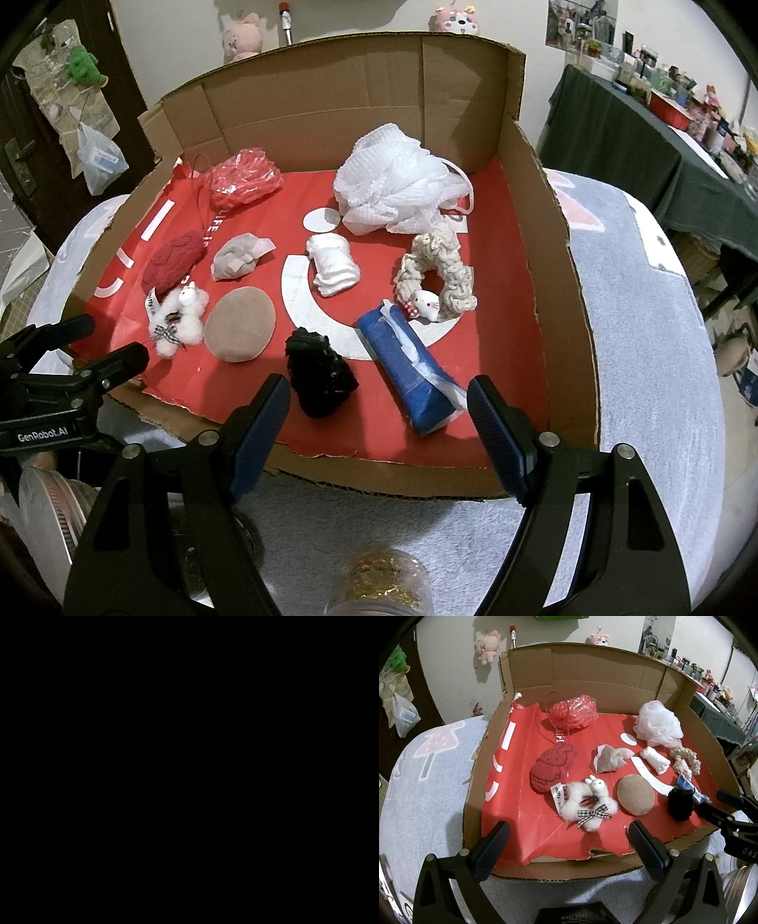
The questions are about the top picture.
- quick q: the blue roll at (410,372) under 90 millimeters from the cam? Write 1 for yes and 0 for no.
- 0
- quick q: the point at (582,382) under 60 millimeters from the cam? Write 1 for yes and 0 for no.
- 0
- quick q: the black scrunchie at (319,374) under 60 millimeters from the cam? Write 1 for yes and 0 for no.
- 0
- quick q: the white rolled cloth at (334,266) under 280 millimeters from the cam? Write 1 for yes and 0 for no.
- 1
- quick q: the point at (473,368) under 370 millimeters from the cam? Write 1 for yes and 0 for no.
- 1
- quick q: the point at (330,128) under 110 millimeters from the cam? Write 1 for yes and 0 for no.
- 0
